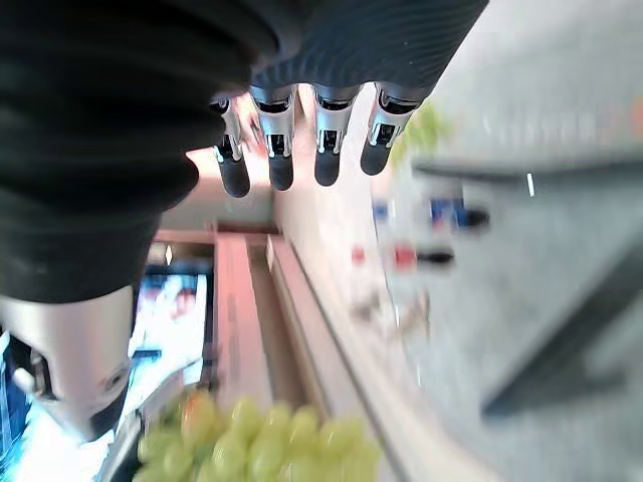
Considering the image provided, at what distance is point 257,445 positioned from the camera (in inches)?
6.02

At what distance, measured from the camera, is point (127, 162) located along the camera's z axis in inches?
1.97

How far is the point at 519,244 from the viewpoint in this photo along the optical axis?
0.548m

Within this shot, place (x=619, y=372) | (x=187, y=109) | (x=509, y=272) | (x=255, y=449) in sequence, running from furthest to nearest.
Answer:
1. (x=509, y=272)
2. (x=619, y=372)
3. (x=255, y=449)
4. (x=187, y=109)

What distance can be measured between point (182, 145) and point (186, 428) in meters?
0.159

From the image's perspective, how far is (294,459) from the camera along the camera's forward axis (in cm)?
15.0

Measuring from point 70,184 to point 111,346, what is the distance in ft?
0.173

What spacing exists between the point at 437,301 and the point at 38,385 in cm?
75.4

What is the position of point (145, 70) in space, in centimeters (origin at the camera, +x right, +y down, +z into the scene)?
(-2.2, -2.6, 4.4)

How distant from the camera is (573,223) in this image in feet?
1.545

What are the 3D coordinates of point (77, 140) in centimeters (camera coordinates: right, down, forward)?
(-3.0, -1.6, 4.2)

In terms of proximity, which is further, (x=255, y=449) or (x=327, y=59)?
(x=255, y=449)

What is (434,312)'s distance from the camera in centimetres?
74.5

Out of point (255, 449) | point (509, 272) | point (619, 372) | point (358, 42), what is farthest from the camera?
point (509, 272)

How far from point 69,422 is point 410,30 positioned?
15.6cm

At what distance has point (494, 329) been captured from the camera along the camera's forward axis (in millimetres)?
601

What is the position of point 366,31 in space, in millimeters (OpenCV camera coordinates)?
(14, -51, 72)

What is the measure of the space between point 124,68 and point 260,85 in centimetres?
6.8

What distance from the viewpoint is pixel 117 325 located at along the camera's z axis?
0.077m

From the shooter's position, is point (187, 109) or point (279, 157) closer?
point (187, 109)

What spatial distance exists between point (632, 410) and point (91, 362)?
2.004 ft

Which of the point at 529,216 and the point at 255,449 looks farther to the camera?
the point at 529,216

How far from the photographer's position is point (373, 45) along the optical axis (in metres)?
0.077
